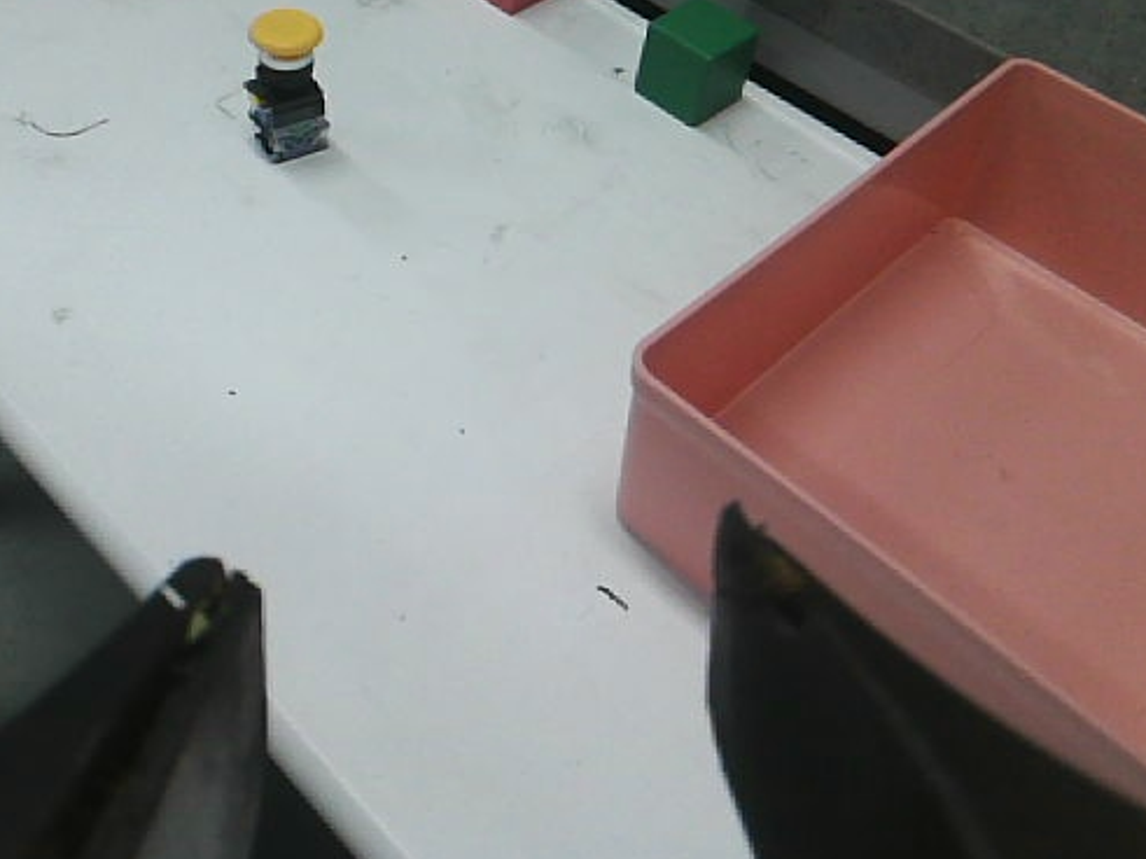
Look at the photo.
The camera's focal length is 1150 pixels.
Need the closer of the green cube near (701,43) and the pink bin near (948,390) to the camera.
pink bin
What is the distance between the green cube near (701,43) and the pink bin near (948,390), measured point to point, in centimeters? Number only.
23.9
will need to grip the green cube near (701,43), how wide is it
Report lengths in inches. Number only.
2.5
